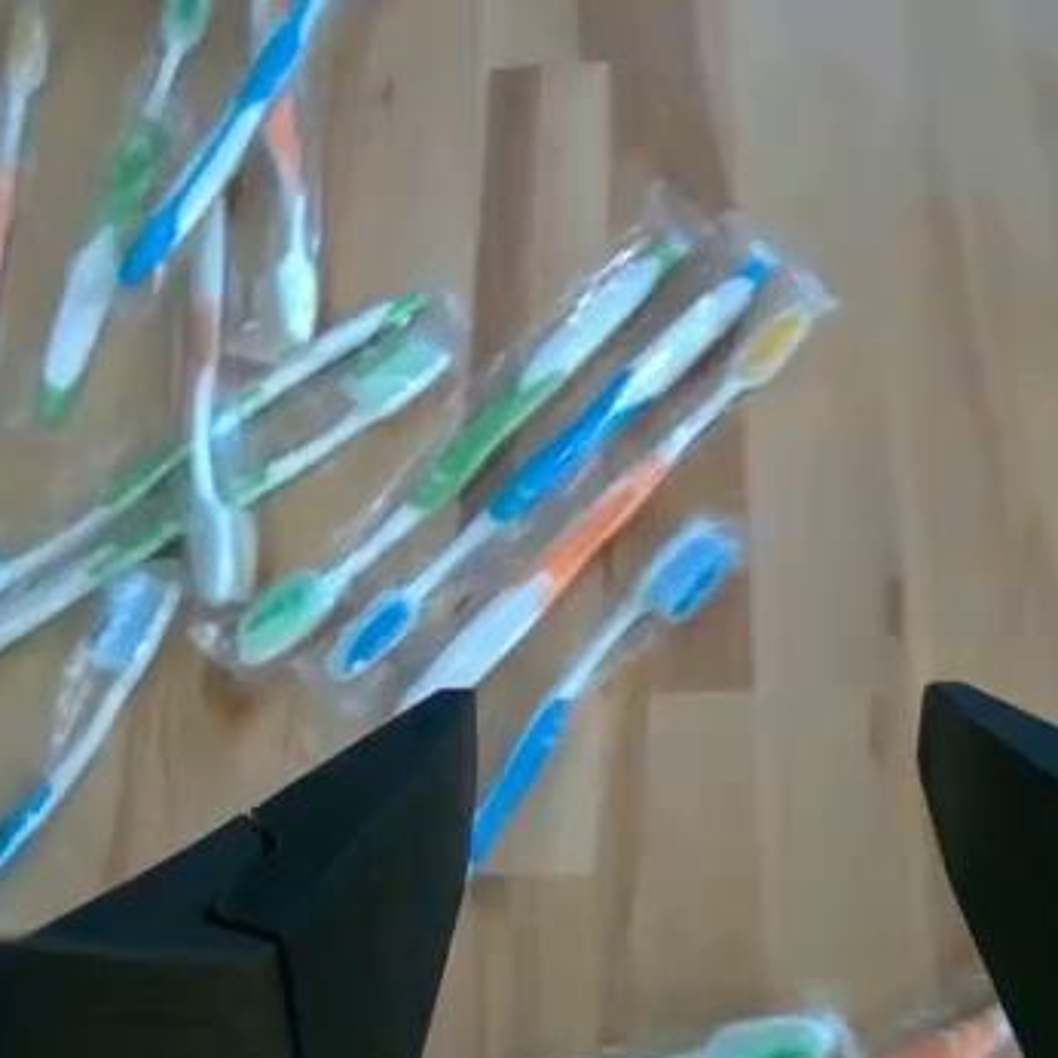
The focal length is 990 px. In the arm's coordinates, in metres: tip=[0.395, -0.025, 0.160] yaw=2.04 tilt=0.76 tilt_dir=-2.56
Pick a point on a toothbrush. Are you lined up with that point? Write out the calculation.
Toothbrush: pixel (117, 655)
Where the gripper would land if lowered straight down: (728, 859)
Error right in the image ≈ -0.177 m
Error up in the image ≈ 0.057 m
Image right, in the arm's axes = (cos(yaw), sin(yaw)) = (cos(2.04), sin(2.04)) = (-0.452, 0.892)
Image up, in the arm's axes = (-sin(yaw), cos(yaw)) = (-0.892, -0.452)
Move = error right × image right + error up × image up = -0.177 × (-0.452, 0.892) + 0.057 × (-0.892, -0.452) = (0.029, -0.184) m
New position = tip + move = (0.395, -0.025) + (0.029, -0.184) = (0.424, -0.209) m
Distance to move = √(0.029² + (-0.184)²) = 0.186 m
Lined up (within 0.02 m)? 0.186 ≥ 0.02, so no
